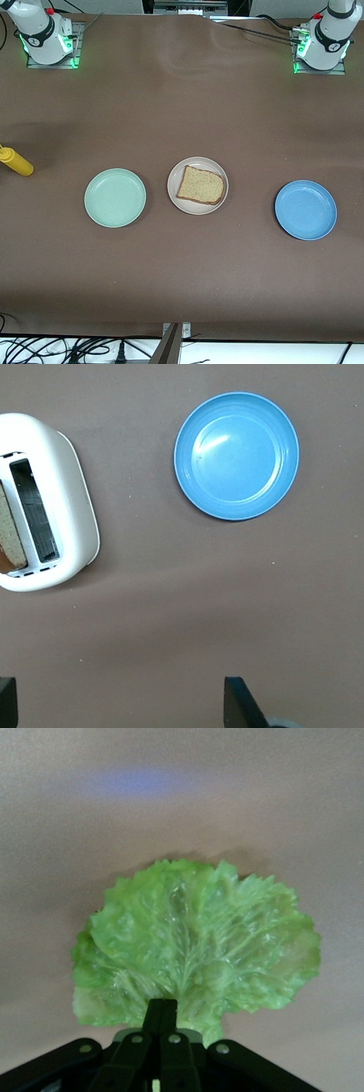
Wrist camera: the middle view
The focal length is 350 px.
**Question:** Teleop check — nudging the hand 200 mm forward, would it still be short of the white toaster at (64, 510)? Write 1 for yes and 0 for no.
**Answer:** 1

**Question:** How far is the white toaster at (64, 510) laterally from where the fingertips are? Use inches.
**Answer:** 3.5 in to the left.

